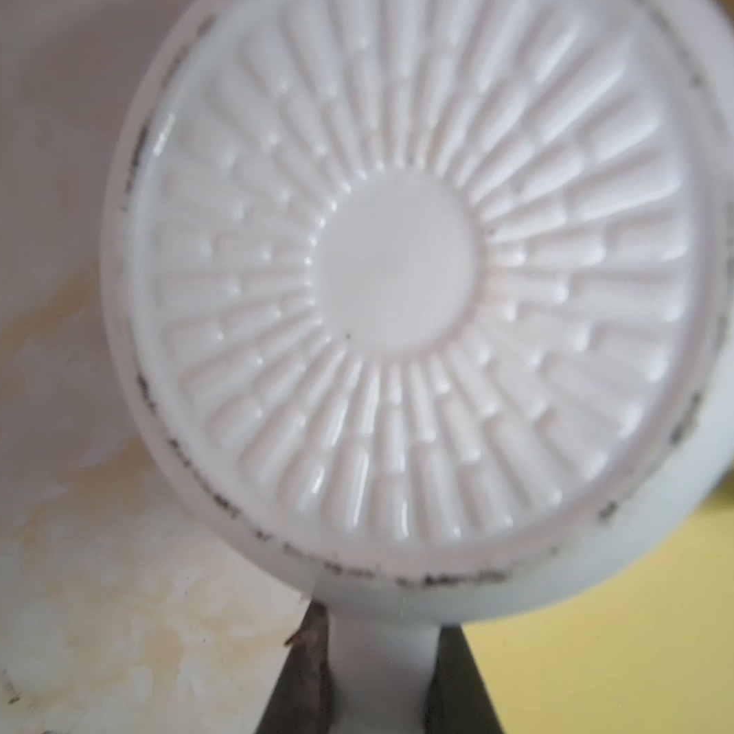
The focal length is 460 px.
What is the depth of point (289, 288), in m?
0.062
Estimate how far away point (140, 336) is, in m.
0.062
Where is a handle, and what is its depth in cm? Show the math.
Location: (385, 671)
Endpoints: (332, 699), (424, 710)
Span in pixels = √((424 − 332)² + (710 − 699)²) = 93 px
True span ≈ 1.4 cm
Distance = focal length × true span ÷ span in pixels = 460 × 1.4 ÷ 93 = 6.9 cm
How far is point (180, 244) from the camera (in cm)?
6.2
